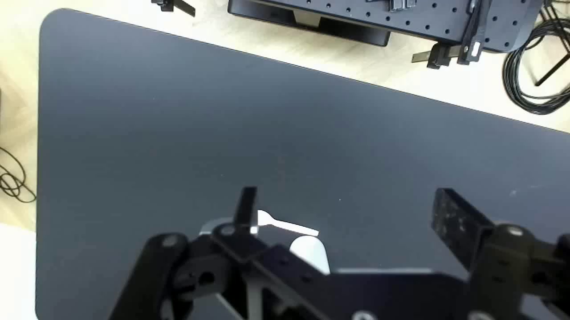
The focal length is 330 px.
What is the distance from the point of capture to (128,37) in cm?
56.0

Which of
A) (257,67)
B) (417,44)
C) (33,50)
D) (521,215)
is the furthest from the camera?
(33,50)

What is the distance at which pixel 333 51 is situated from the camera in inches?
49.00

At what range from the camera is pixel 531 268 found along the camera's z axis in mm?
109

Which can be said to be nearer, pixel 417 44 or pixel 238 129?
pixel 238 129

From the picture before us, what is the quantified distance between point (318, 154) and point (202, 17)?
93.4 cm

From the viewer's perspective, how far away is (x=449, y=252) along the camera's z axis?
24.48 inches

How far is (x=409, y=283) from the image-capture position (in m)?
0.092

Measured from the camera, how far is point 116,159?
0.625m

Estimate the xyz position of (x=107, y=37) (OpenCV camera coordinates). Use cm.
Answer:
(-31.0, -21.4, 56.3)

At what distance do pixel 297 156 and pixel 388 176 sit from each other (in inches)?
6.68

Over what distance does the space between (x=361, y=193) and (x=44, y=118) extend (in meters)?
0.611

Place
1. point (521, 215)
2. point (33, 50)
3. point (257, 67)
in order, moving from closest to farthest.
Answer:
point (257, 67)
point (521, 215)
point (33, 50)

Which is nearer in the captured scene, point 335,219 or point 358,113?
point 358,113

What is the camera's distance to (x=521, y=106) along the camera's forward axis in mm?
1241

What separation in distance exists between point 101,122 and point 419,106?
1.875 ft

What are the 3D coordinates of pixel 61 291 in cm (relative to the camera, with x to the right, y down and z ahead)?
(-50.1, 28.9, 72.7)

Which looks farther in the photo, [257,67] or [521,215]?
[521,215]

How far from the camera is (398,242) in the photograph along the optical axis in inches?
24.60

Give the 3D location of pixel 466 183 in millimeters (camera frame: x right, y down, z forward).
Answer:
(322, 40, 584)

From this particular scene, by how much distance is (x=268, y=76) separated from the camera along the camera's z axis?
0.556 m

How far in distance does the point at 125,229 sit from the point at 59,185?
15.3 cm

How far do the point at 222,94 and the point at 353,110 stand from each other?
0.229 m
